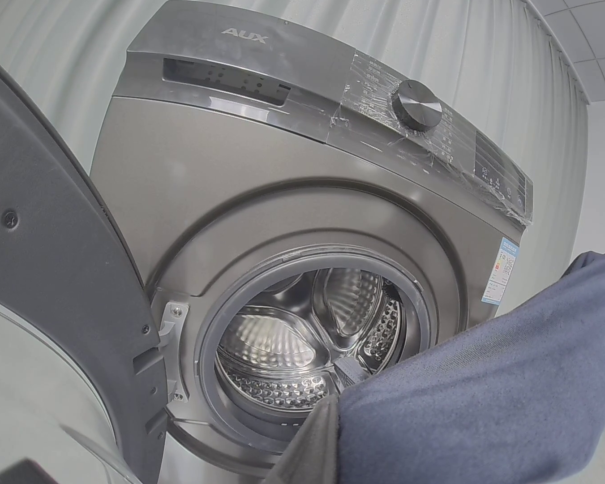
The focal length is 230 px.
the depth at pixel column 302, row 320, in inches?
22.2 in.
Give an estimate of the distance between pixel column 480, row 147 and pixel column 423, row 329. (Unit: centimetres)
27.1 cm.
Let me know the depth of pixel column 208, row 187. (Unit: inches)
8.2 in.
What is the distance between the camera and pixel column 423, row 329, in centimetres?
28.2 cm.
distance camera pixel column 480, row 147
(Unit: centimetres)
25.5 cm.
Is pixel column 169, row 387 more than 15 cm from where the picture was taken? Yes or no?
Yes.
